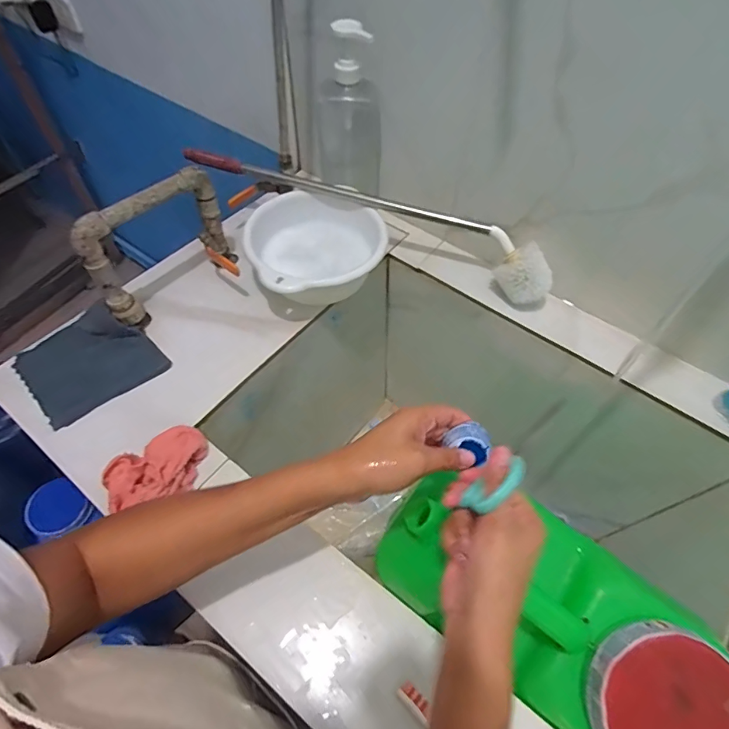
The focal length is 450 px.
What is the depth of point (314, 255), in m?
0.625
